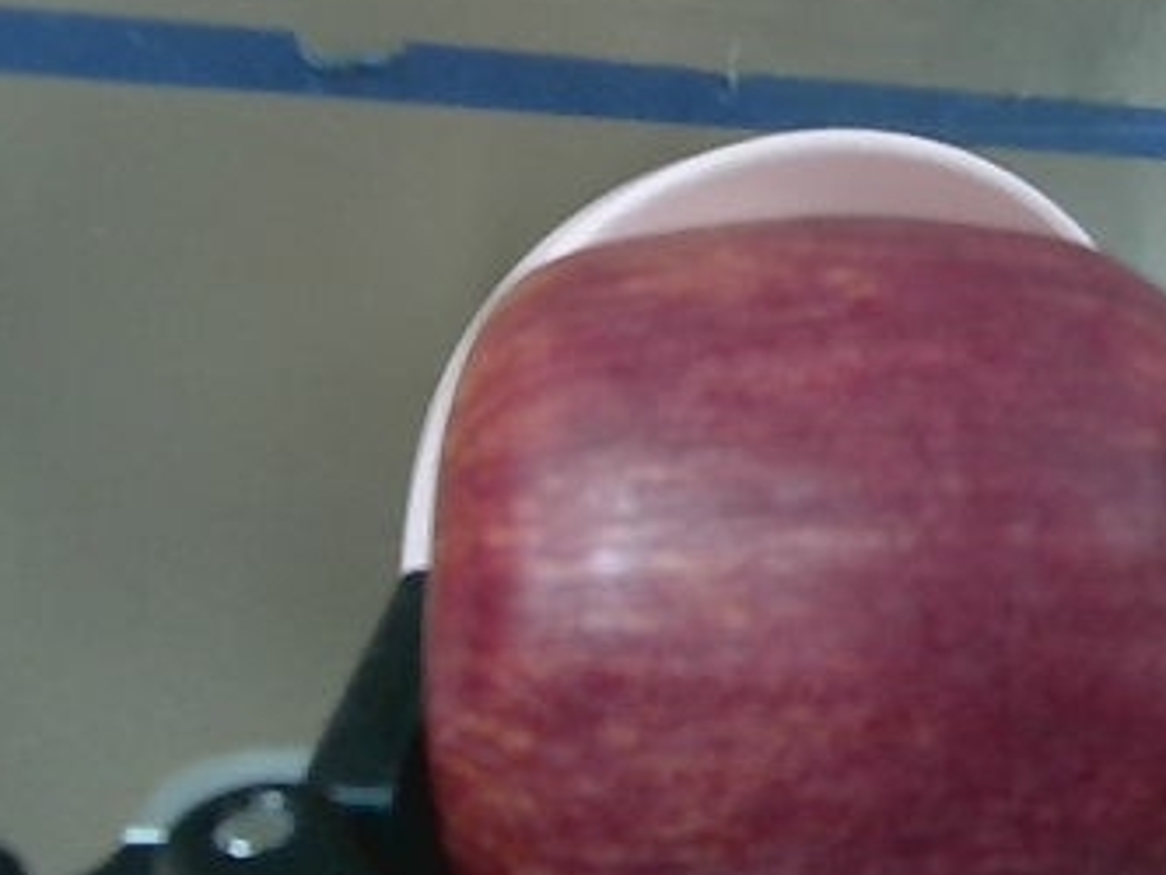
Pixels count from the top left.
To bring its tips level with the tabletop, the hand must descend 12.7 cm.
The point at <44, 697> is 0.0 cm above the tabletop.
